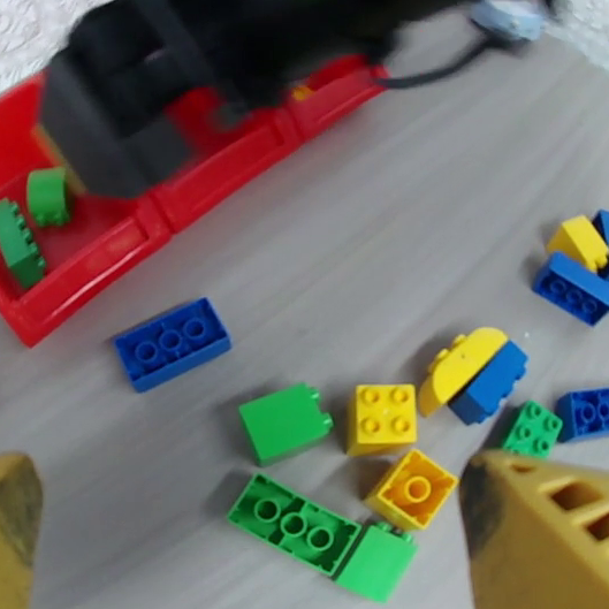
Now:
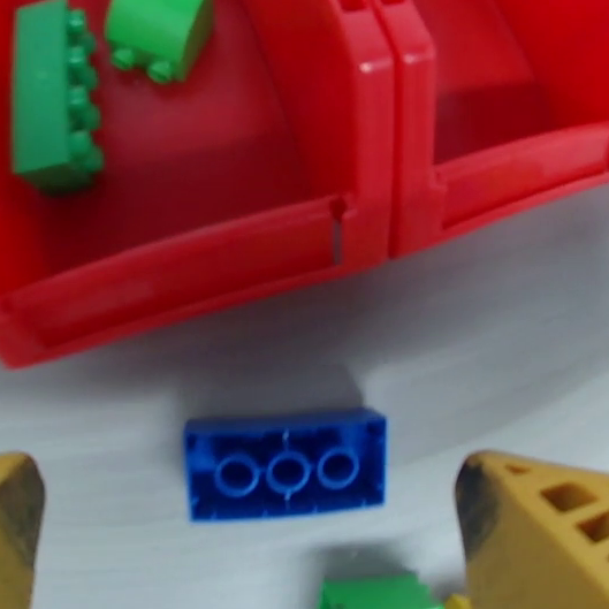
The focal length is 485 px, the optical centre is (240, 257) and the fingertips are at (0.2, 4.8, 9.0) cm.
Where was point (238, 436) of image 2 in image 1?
[138, 331]
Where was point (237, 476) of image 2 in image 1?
[147, 352]
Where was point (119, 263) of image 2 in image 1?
[58, 269]
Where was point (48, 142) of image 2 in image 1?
[19, 251]
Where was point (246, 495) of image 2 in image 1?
[155, 359]
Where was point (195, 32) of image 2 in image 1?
[66, 195]
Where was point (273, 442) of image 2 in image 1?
[157, 329]
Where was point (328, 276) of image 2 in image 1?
[147, 249]
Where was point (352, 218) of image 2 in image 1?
[141, 218]
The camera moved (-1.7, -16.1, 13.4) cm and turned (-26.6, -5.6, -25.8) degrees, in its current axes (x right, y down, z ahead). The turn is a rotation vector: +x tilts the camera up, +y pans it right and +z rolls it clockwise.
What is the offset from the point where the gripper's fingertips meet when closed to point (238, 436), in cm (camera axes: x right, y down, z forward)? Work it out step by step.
Same point in image 1: (138, 331)
Lens distortion: small
With the camera's turn undone = (138, 331) rotated by (26.6, 5.6, 25.8) degrees = (211, 64)
Shift in y = 64 - 436 = -372 px
Pixels from centre = 64 - 257 = -193 px
Depth = (focal length * move down - pixels from centre * move ahead) / shift = (485 * (-16.1) - (-193) * 13.4) / (-372) = (-7808.5 - (-2586.2)) / (-372) = -5222.3 / (-372) = 14.0 cm
Right of the camera ≈ 0.0 cm
Down from the camera ≈ 5.5 cm
Offset = (right, down, depth) - fingertips = (0.0, 5.5, 14.0) - (0.2, 4.8, 9.0) = (-0.2, 0.7, 5.0) cm
Would the fingertips close on that exact spot? no
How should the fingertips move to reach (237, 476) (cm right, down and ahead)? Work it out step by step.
Same point in image 1: (147, 352)
Lens distortion: small
With the camera's turn undone = (147, 352) rotated by (26.6, 5.6, 25.8) degrees = (211, 89)
Shift in y = 89 - 476 = -387 px
Pixels from centre = 89 - 257 = -168 px
Depth = (focal length * move down - pixels from centre * move ahead) / shift = (485 * (-16.1) - (-168) * 13.4) / (-387) = (-7808.5 - (-2251.2)) / (-387) = -5557.3 / (-387) = 14.4 cm
Right of the camera ≈ -0.1 cm
Down from the camera ≈ 7.0 cm
Offset = (right, down, depth) - fingertips = (-0.1, 7.0, 14.4) - (0.2, 4.8, 9.0) = (-0.3, 2.2, 5.4) cm
Would the fingertips close on that exact spot? no
